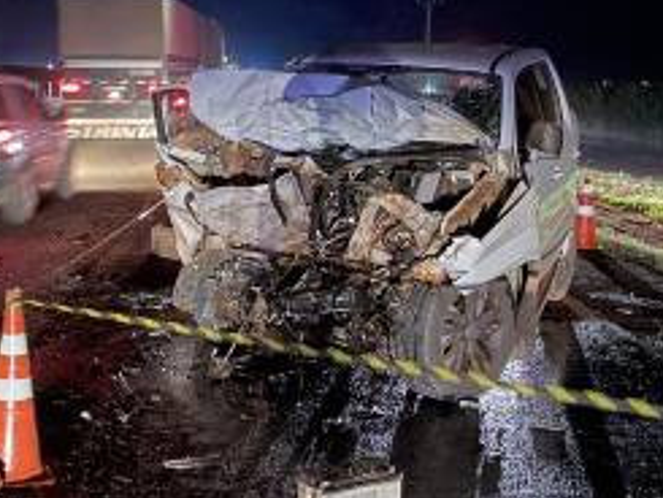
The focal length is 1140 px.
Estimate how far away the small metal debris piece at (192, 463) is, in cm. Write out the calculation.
Edges: (161, 466), (216, 461)
Physical size ≈ 27.4 cm
Size in the image = √((216 − 161)² + (466 − 461)²) = 55 px
Distance = focal length × physical size ÷ size in the image = 1140 × 27.4 ÷ 55 = 567.9 cm
